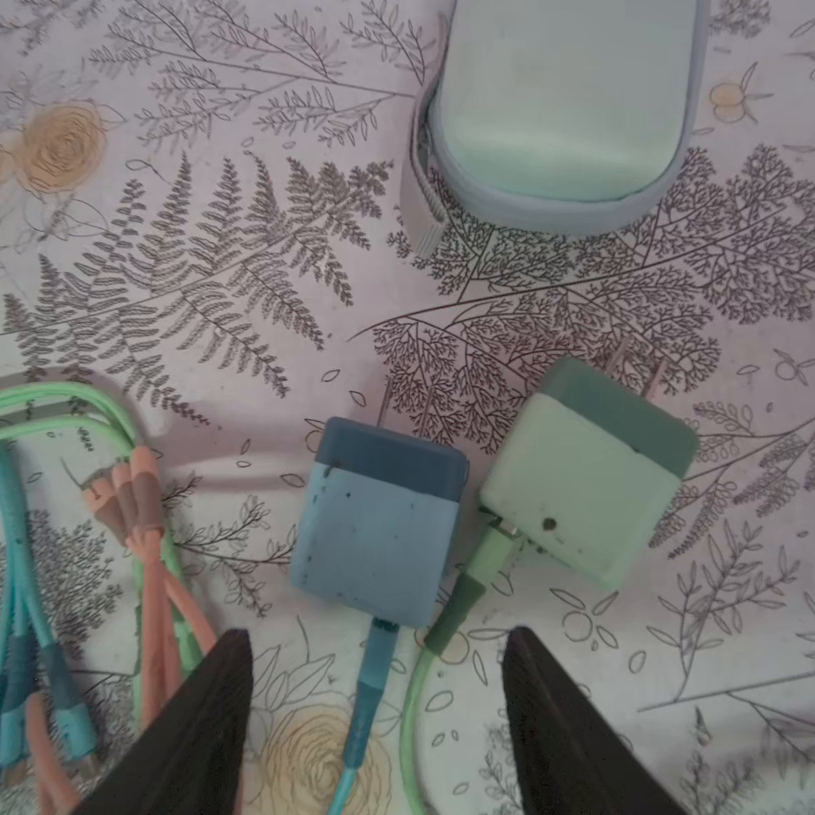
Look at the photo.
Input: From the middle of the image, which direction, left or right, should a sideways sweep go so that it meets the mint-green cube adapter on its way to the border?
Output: right
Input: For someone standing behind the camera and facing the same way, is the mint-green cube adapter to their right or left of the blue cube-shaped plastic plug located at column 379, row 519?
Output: right
